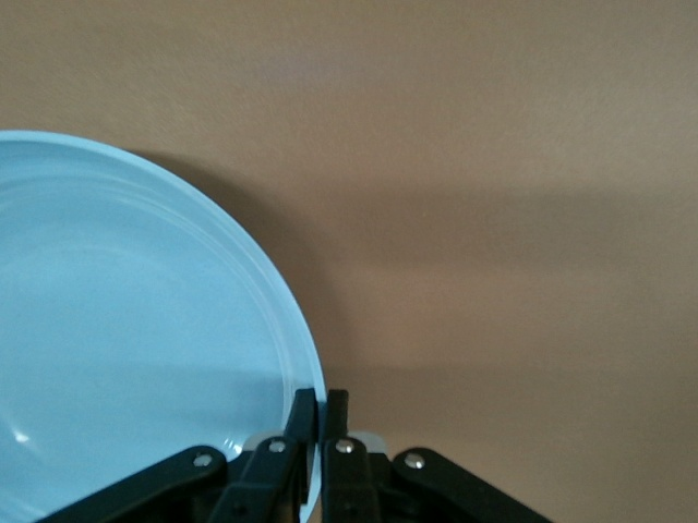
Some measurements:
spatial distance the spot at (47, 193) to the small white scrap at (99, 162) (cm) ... not found
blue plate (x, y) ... (131, 327)
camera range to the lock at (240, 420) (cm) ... not found
